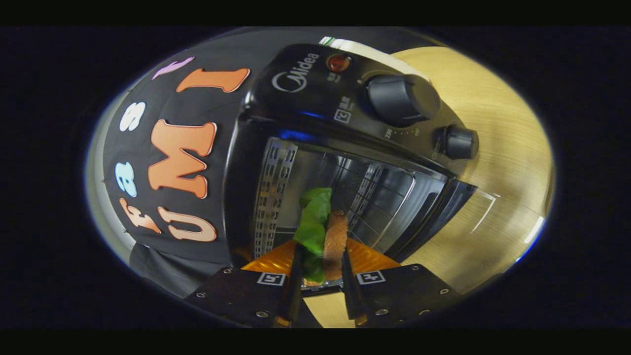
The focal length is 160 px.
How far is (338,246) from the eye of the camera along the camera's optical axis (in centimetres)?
10.5

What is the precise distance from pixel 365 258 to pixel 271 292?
69 mm

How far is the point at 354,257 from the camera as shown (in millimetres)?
100

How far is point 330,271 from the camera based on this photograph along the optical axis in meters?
0.105

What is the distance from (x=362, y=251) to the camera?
106mm

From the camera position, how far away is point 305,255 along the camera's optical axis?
0.369 ft

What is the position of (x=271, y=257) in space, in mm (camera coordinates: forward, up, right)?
(99, -64, -36)

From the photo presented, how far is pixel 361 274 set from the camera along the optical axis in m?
0.071

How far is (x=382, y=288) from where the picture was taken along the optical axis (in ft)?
0.183

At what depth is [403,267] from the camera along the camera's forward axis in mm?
71

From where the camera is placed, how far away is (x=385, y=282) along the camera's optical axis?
61mm

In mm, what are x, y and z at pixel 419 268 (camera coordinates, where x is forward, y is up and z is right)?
(65, -60, 59)

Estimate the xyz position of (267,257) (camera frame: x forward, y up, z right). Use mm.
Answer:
(99, -64, -38)
